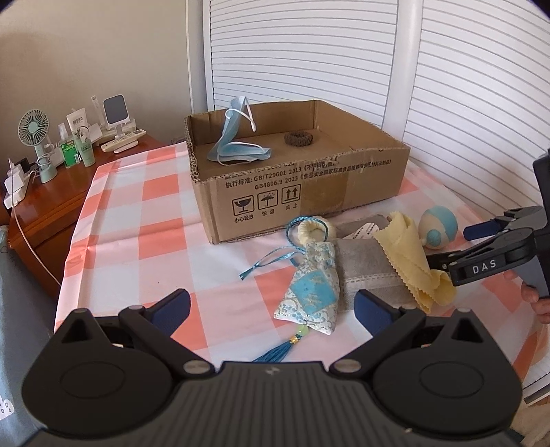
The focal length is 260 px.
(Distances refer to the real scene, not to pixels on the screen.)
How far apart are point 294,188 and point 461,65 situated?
1.325ft

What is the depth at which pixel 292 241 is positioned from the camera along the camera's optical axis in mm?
265

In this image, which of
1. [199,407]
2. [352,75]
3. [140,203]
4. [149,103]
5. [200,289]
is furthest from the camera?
[149,103]

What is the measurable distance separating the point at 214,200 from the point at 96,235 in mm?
175

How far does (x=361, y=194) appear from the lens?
11.22 inches

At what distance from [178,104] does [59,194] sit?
2.071 feet

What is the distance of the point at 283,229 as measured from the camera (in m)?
0.278

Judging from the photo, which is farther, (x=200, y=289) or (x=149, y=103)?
(x=149, y=103)

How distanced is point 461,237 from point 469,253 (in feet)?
0.410

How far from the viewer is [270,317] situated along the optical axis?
7.91 inches

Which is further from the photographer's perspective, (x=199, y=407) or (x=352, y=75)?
(x=352, y=75)

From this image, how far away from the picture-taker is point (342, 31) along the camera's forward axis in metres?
0.442

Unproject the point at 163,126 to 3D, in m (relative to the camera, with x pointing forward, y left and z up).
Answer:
(0.907, 0.435, 0.420)

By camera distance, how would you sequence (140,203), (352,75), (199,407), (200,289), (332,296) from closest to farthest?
(199,407) < (332,296) < (200,289) < (140,203) < (352,75)

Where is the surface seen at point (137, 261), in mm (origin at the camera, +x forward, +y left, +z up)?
(240, 140, -32)

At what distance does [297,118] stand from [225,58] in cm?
54.5

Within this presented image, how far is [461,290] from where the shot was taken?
0.207 m

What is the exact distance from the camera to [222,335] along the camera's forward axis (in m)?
0.189

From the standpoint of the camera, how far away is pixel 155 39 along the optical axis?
0.662 metres

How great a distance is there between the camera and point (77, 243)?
0.254 metres

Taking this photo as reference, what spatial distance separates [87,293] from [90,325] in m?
0.179

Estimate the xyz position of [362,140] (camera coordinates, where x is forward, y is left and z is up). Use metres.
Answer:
(0.356, -0.138, 0.138)
